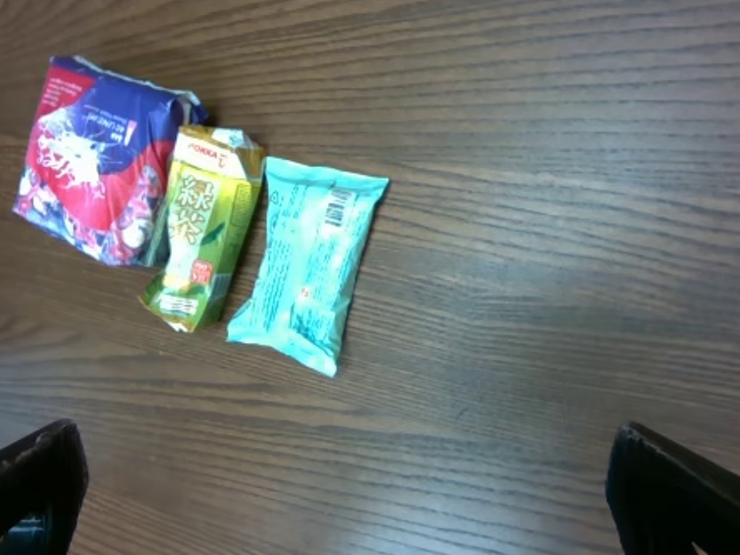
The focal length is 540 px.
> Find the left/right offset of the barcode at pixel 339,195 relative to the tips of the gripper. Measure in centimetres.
left by 0.4 cm
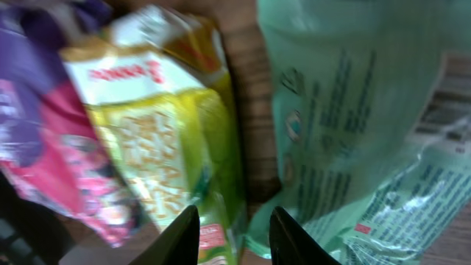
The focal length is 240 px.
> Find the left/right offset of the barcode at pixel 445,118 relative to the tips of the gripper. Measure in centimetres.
right by 7.5 cm
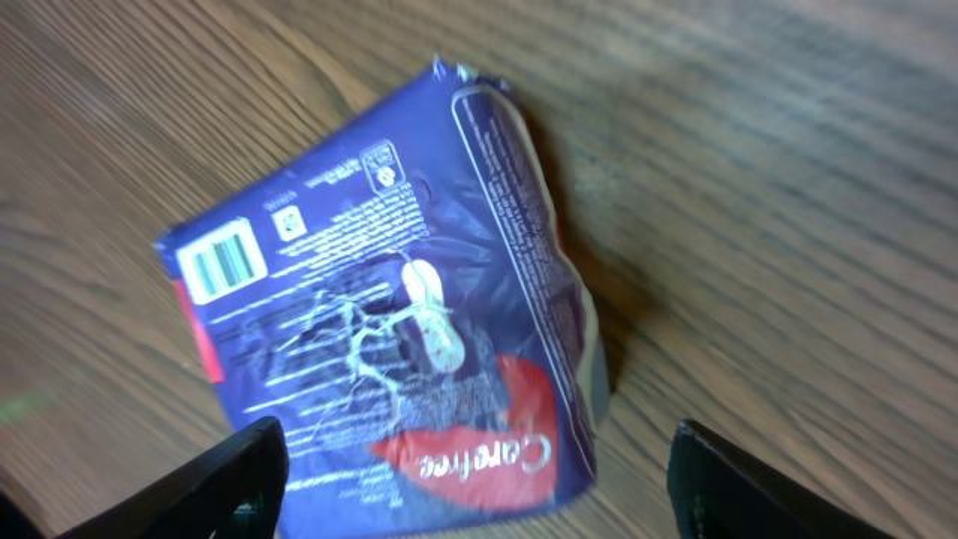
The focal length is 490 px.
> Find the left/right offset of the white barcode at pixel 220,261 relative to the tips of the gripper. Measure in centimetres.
left by 7.7 cm
